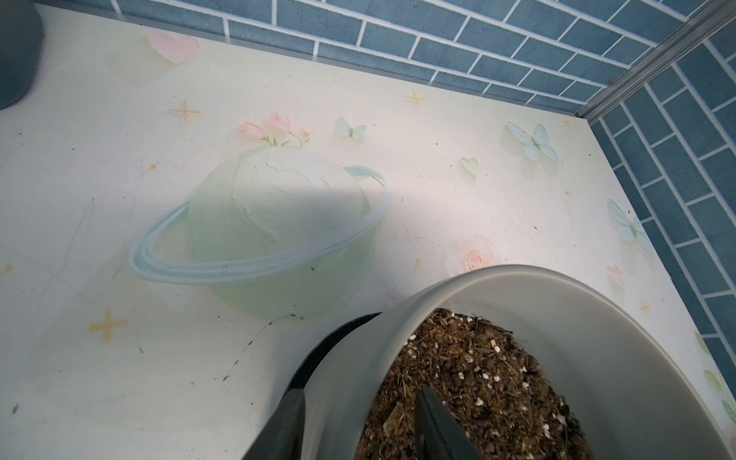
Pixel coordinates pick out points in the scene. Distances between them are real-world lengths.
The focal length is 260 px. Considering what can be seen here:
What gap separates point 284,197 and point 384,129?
0.184 meters

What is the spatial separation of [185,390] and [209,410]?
0.080 feet

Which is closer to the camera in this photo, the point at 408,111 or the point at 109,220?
the point at 109,220

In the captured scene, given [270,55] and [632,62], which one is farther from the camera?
[632,62]

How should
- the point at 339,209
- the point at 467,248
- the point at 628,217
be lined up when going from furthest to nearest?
the point at 628,217, the point at 467,248, the point at 339,209

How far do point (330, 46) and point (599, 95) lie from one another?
598 mm

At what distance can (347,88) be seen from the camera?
38.0 centimetres

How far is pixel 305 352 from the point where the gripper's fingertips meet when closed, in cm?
15.8

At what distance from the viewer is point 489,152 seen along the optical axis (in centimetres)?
43.4

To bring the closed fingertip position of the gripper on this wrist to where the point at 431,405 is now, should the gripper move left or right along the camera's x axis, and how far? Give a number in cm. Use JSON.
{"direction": "right", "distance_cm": 2.4}

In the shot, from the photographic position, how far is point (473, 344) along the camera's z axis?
0.502 feet

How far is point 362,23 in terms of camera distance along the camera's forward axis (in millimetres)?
379

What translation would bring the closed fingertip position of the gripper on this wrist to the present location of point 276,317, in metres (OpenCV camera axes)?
(-0.078, 0.012, 0.146)

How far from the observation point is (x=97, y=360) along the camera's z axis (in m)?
0.194

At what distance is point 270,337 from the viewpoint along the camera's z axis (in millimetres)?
235

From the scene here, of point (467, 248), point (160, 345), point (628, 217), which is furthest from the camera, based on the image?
point (628, 217)

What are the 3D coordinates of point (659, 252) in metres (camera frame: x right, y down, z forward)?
(0.598, 0.011, 0.512)

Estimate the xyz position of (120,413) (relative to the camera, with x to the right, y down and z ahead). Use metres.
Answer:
(-0.176, 0.115, 0.188)

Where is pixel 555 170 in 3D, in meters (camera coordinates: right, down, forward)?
(0.367, -0.132, 0.480)

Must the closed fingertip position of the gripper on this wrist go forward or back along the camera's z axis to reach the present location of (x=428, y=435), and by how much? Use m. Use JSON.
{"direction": "back", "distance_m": 0.017}

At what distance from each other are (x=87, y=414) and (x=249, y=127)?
28.0 centimetres

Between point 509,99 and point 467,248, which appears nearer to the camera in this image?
point 467,248

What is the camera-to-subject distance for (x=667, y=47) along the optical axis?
472 millimetres

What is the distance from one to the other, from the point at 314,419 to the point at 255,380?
0.524ft

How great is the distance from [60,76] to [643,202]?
3.048ft

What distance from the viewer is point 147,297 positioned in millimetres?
217

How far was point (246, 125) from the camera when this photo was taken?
1.002 ft
